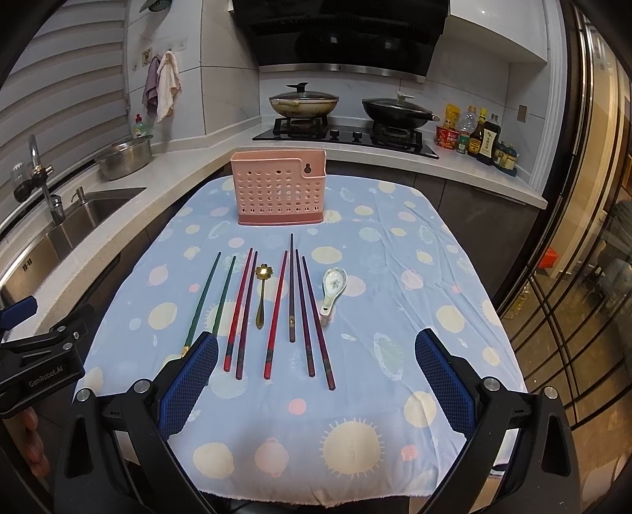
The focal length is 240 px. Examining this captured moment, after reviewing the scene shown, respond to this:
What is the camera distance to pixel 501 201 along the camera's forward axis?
753mm

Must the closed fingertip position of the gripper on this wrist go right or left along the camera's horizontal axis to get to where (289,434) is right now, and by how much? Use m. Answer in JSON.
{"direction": "left", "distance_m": 0.030}

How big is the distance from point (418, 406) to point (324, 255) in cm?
29.4

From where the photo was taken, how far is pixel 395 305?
0.35 m

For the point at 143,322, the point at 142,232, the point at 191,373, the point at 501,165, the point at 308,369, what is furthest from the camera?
the point at 501,165

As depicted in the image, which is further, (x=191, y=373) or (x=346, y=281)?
(x=346, y=281)

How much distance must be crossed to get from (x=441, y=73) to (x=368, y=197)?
40.78 inches

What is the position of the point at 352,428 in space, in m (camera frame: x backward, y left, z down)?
(-0.220, -0.038, 0.174)

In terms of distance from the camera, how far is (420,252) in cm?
45.6

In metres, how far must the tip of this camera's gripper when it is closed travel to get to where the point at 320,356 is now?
0.18

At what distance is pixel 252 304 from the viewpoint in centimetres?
34.8

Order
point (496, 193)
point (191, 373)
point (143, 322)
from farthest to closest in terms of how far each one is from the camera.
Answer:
point (496, 193)
point (143, 322)
point (191, 373)

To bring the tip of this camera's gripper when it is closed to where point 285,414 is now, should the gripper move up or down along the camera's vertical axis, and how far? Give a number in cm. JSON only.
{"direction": "down", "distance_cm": 12.5}

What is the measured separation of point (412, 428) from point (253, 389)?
0.19 m

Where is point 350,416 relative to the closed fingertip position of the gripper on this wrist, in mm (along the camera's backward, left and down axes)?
(-101, -35, 128)

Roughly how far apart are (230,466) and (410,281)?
1.230 feet

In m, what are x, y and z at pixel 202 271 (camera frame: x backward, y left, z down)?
(-0.391, 0.198, 0.010)

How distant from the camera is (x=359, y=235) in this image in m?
0.49

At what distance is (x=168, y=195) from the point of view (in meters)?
0.53

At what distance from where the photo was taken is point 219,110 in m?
0.84

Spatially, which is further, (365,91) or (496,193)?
(365,91)

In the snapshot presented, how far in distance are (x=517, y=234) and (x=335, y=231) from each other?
926 millimetres

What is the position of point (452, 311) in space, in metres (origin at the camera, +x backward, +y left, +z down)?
(-0.347, -0.216, 0.074)

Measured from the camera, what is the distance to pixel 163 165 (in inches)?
27.59

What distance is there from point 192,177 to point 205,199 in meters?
0.10

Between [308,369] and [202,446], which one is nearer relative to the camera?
[202,446]

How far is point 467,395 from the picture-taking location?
0.202 ft
